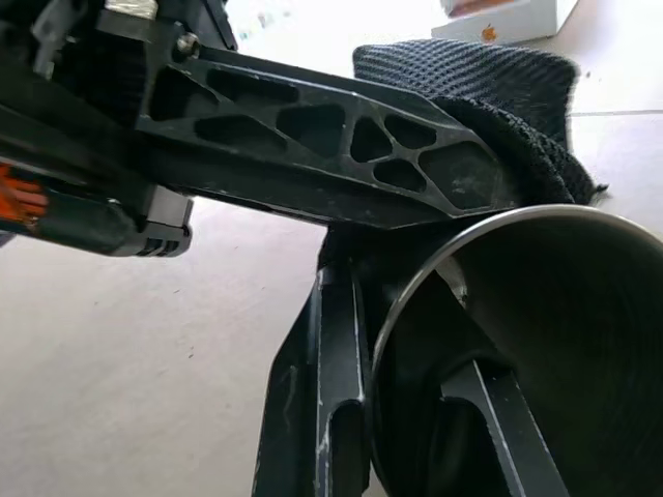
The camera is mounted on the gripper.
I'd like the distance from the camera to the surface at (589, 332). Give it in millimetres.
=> About 90 mm.
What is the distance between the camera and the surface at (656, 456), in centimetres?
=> About 7.7 cm.
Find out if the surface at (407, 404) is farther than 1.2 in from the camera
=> Yes.
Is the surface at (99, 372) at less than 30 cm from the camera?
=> Yes.
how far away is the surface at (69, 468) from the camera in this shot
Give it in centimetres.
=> About 18.2 cm.
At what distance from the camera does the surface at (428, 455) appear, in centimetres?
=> About 5.8 cm.
